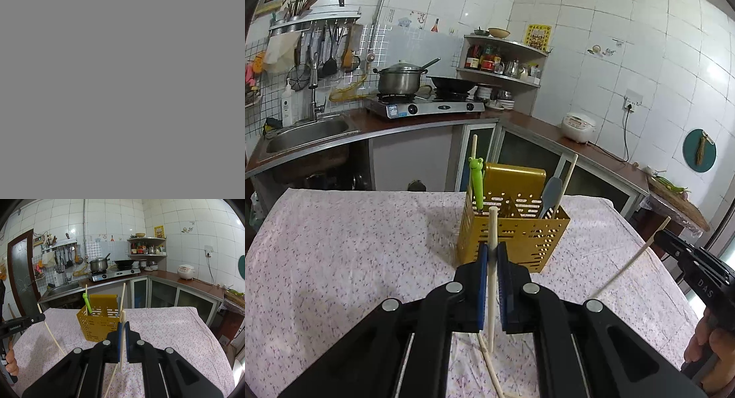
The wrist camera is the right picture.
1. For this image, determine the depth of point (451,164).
Roughly 1.342 m
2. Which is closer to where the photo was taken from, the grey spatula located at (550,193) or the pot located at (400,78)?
The grey spatula
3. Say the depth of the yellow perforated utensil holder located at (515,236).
Roughly 0.286 m
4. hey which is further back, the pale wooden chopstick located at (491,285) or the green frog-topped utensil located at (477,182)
The green frog-topped utensil
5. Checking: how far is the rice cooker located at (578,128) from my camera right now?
Roughly 1.235 m
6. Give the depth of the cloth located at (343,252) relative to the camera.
Roughly 0.277 m
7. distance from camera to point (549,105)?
Roughly 1.648 m
